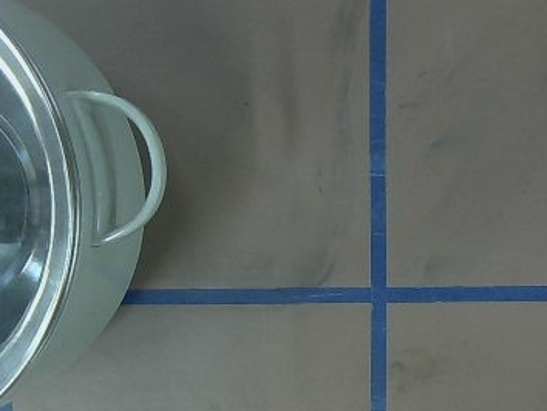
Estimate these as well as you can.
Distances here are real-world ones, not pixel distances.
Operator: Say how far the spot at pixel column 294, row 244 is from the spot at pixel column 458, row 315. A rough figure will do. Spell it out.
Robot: Eleven centimetres
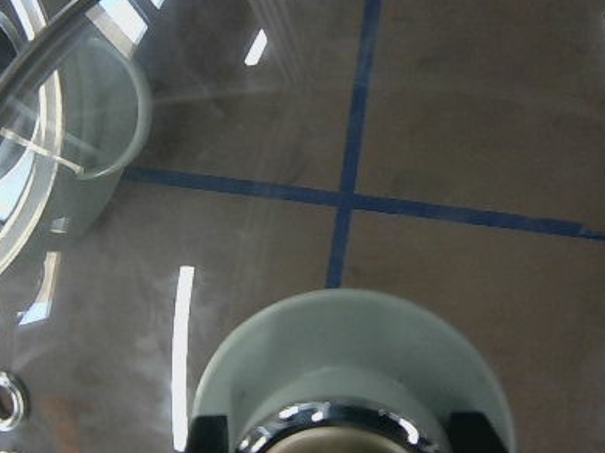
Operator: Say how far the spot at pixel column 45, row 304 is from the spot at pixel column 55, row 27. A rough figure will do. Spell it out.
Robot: Nine centimetres
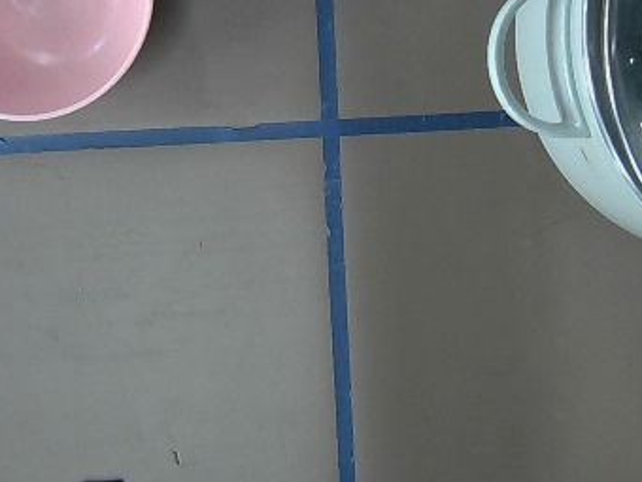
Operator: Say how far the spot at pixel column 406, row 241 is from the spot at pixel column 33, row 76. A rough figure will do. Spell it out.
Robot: Twenty-three centimetres
